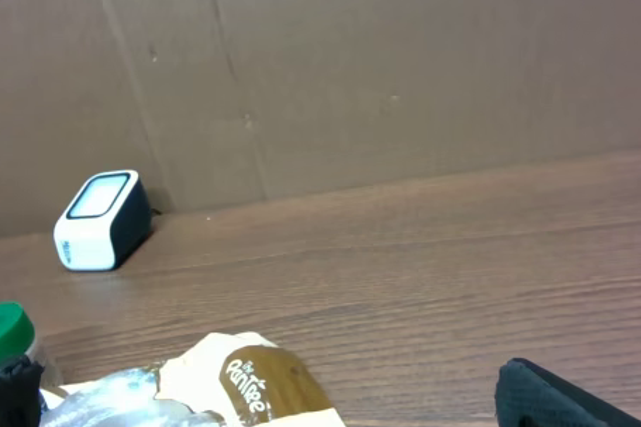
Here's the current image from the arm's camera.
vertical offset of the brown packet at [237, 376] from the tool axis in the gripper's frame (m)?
0.158 down
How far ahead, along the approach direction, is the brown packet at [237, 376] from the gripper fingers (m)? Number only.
0.163
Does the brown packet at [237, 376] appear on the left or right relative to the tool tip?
left
